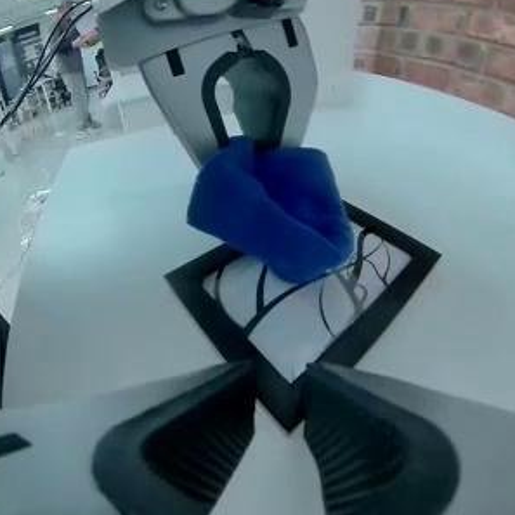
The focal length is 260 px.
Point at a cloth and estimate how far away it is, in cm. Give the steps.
Pixel: (269, 210)
Opposite edges: (206, 159), (354, 247)
Apparent size = sqrt((354 - 206)**2 + (247 - 159)**2) = 172 px
True size ~ 8.5 cm
Distance from the camera = focal length * true size / apparent size = 260 * 8.5 / 172 = 12.8 cm
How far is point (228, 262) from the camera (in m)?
0.168
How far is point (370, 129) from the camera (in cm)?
41.4
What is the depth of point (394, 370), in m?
0.117
